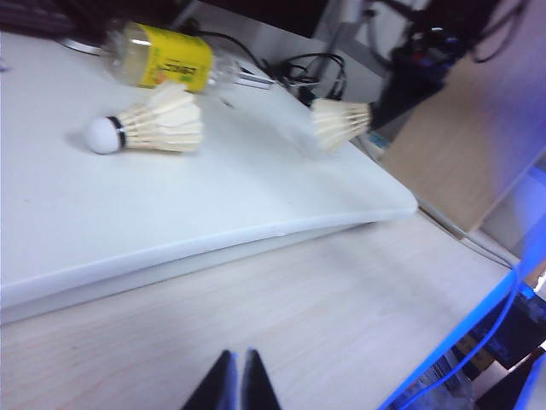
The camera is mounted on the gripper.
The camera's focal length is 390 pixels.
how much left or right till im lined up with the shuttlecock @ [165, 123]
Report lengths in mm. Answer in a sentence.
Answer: The sideways correction needed to align the end effector with the shuttlecock @ [165, 123] is 86mm left.
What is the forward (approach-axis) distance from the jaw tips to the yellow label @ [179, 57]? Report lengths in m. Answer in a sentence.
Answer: The approach-axis offset between the TCP and the yellow label @ [179, 57] is 0.392m.
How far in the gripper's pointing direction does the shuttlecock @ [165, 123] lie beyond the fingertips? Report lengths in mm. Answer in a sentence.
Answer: In the pointing direction, the distance still to close between the jaws and the shuttlecock @ [165, 123] is 243mm.
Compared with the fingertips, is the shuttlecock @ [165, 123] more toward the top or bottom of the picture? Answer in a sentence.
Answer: The shuttlecock @ [165, 123] is nearer the top of the picture than the fingertips.
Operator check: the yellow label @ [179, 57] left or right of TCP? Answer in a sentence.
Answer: Measured against the claw, the yellow label @ [179, 57] lies left.
